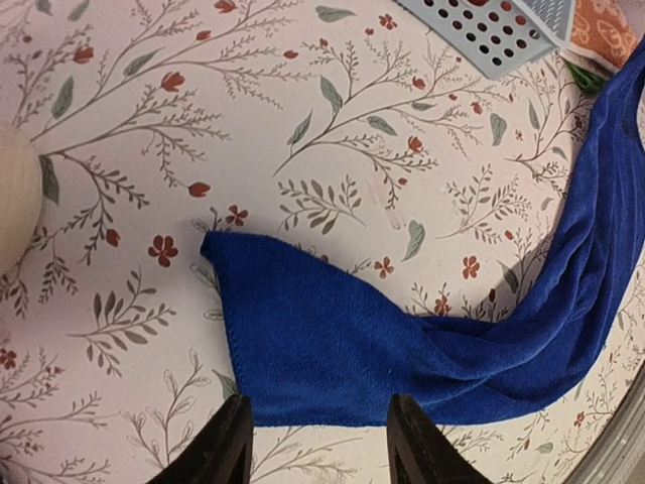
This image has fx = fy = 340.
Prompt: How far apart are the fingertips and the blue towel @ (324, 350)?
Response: 8 centimeters in a straight line.

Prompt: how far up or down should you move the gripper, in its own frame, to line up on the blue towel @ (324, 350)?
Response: It's 4 centimeters down in the gripper's frame.

